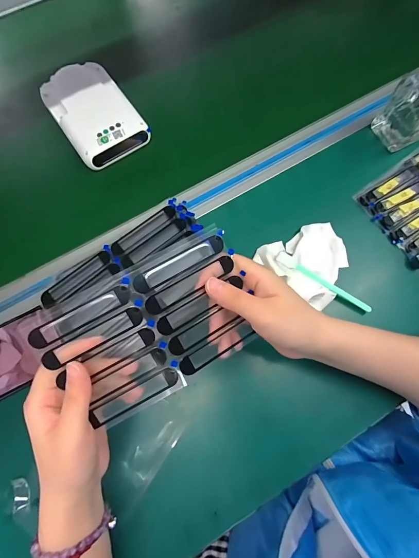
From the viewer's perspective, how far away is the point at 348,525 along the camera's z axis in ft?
0.739

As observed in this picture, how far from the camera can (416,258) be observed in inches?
14.03

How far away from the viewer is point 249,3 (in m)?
0.765

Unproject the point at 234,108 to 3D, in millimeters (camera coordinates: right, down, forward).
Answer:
(80, -548, 962)

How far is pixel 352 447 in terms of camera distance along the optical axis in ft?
1.225

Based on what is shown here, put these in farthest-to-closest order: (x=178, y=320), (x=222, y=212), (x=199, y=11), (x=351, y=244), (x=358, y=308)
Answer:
(x=199, y=11) → (x=222, y=212) → (x=351, y=244) → (x=358, y=308) → (x=178, y=320)

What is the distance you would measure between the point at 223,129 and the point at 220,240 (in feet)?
2.975

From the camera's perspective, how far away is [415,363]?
265 millimetres

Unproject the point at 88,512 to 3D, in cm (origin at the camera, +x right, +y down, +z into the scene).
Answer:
(-9.5, 18.3, 23.5)

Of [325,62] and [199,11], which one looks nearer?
[325,62]

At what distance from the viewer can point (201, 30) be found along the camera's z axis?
0.863 metres

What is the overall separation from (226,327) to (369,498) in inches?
7.01

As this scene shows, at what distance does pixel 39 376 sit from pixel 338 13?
2.797ft

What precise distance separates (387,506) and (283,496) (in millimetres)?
167

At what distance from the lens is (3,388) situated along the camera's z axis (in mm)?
314

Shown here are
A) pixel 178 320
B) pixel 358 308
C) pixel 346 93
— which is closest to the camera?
pixel 178 320

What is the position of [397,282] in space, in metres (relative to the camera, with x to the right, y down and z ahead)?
(0.223, 0.005, 0.356)

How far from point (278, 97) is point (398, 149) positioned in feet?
1.859

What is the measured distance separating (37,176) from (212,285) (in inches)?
24.61

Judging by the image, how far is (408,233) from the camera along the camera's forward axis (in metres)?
0.363

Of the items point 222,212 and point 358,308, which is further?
point 222,212

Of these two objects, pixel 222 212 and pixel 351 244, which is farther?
pixel 222 212

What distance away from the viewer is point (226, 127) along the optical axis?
1.012m
